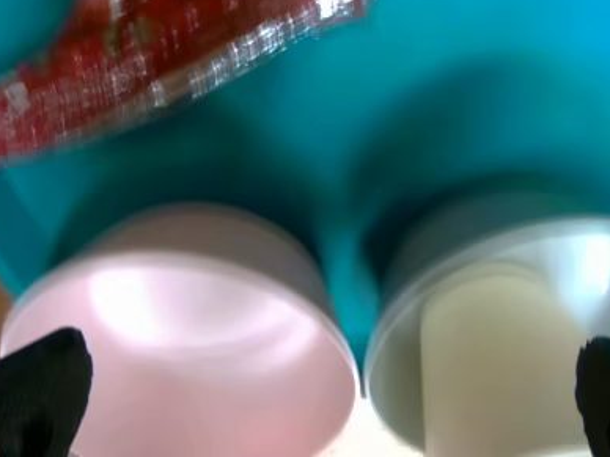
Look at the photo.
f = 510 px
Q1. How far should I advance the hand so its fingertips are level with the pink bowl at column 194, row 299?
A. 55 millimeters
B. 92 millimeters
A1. B

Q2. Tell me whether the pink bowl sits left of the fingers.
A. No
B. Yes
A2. B

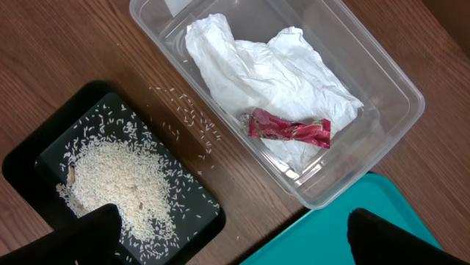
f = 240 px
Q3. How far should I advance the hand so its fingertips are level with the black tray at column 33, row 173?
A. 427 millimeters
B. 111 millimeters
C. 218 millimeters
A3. C

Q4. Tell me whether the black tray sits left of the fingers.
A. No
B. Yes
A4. B

